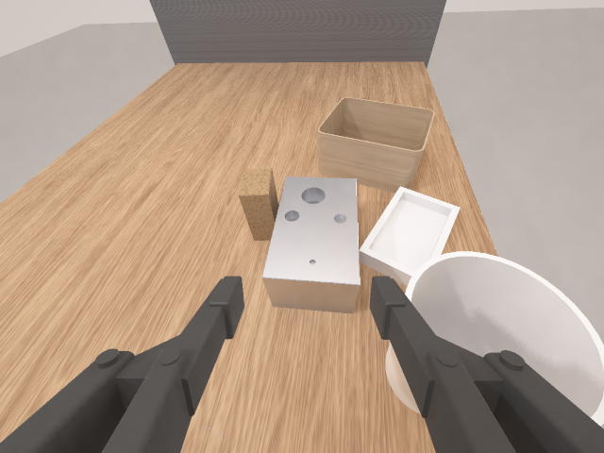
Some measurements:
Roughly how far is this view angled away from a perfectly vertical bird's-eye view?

40°.

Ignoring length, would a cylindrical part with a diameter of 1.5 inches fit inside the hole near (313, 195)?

No.

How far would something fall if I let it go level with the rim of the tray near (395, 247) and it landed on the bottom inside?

0.5 inches.

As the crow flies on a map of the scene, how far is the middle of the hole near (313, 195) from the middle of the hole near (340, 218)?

1.5 inches.

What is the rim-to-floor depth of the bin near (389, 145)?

2.4 inches.

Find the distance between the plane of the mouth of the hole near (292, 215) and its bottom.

0.4 inches.

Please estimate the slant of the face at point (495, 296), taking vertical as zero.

6°.

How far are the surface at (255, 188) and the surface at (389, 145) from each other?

6.1 inches.

